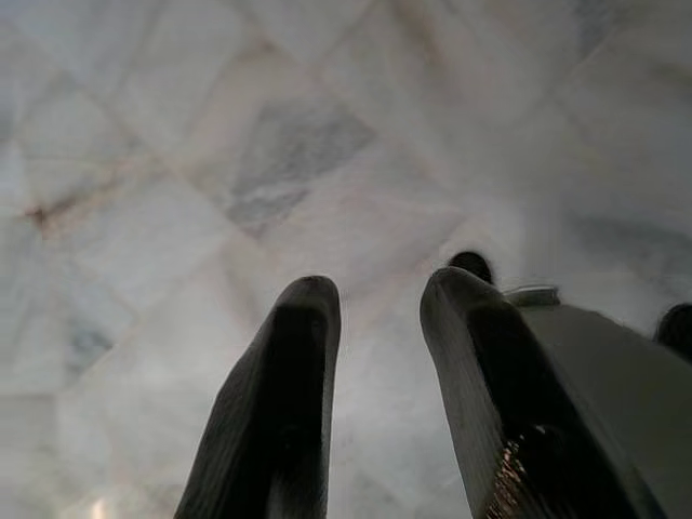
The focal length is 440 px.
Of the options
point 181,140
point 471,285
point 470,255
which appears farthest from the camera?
point 181,140

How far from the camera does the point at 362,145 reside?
2.139ft

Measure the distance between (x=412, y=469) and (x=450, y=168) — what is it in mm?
448

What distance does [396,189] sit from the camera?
0.646 m

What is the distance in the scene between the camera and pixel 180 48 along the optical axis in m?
0.742

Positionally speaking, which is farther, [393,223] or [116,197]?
[116,197]

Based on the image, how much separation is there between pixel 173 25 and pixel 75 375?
25.06 inches

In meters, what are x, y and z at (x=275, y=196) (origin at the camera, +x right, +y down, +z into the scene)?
(-0.114, -0.095, 0.678)

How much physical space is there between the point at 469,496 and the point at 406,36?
0.671 m

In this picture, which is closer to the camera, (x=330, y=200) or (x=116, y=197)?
(x=330, y=200)

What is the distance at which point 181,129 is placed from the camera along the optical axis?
716 millimetres

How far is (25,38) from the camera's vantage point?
837mm

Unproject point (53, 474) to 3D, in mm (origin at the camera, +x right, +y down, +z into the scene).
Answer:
(-541, 394, 804)

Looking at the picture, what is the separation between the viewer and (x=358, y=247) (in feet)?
2.160

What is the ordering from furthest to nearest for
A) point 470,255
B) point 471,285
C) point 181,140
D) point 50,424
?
point 50,424 > point 181,140 > point 470,255 > point 471,285

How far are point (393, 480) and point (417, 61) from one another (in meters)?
0.620

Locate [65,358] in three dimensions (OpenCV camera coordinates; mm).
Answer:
(-505, 178, 781)

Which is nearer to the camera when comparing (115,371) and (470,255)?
(470,255)

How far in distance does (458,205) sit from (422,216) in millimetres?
54

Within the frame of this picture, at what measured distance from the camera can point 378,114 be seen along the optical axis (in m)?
0.646

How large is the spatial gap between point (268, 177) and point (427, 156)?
24.1cm

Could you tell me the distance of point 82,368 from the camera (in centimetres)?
77.3

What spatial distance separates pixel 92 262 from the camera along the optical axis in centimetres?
75.9
